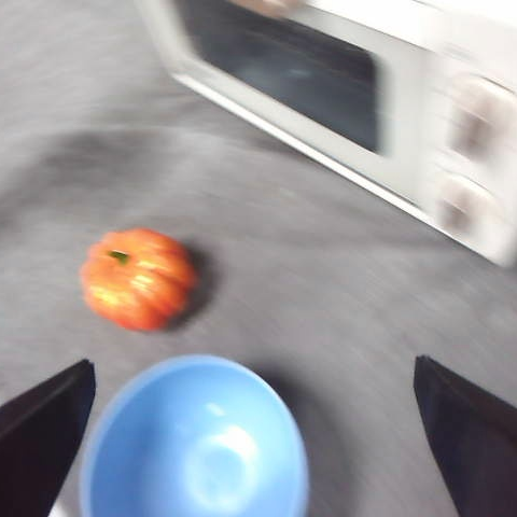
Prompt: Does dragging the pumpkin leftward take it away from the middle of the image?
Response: Yes

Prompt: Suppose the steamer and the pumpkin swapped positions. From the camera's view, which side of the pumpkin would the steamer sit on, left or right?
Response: Left

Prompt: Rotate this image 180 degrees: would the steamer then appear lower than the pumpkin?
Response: Yes

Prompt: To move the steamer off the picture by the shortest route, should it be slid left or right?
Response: Right

